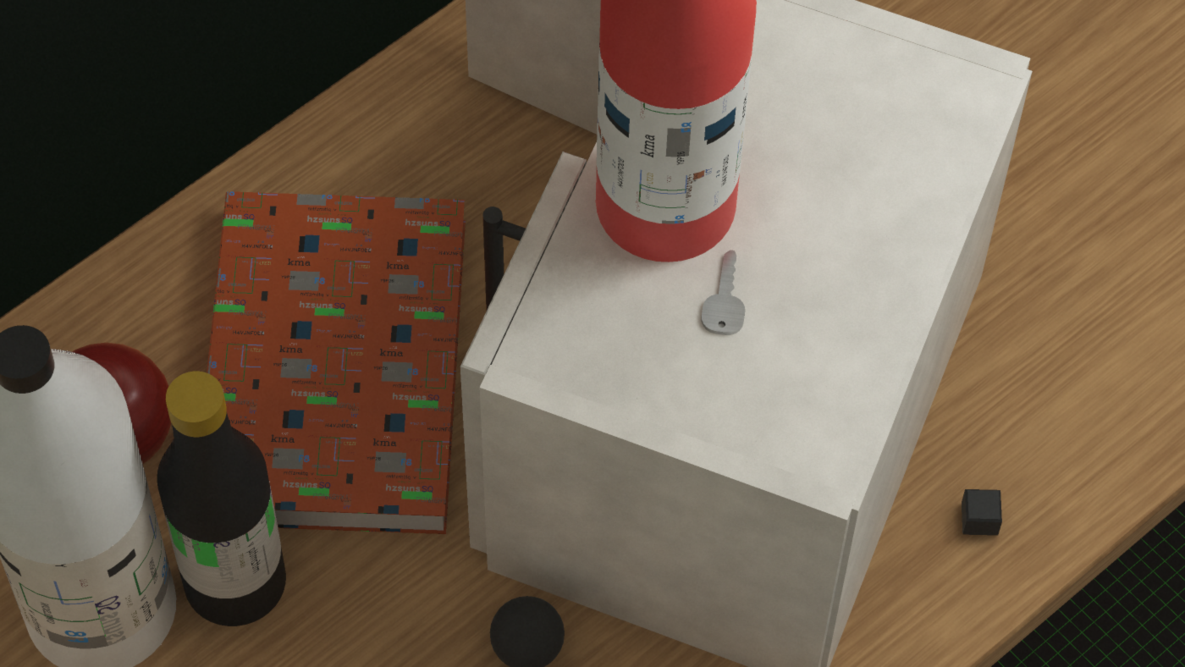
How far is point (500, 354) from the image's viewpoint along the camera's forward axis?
5.283ft

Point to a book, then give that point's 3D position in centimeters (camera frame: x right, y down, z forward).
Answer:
[343, 352], at (-14.9, 1.1, 184.2)

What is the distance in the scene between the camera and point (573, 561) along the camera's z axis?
1.744m

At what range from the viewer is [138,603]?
5.615 feet

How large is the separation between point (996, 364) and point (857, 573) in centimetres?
20.5

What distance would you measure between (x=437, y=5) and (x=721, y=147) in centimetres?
103.8

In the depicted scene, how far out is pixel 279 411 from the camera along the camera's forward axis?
5.978 feet

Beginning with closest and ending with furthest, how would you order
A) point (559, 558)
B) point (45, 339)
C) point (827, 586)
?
point (45, 339)
point (827, 586)
point (559, 558)

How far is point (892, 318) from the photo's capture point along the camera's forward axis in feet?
5.326

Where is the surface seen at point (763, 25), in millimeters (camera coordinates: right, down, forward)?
(95, -172, 1712)

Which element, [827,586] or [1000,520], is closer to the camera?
[827,586]

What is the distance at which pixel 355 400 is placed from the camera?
182.6 cm

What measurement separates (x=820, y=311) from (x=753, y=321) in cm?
3.6

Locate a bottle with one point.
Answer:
(218, 508)

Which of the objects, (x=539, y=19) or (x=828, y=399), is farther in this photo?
(x=539, y=19)

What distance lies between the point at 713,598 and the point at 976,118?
303 mm

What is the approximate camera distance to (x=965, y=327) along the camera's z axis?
6.181 feet

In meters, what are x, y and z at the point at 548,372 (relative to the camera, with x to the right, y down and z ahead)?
(-0.023, 0.020, 1.606)

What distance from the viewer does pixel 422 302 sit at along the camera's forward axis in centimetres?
185.9
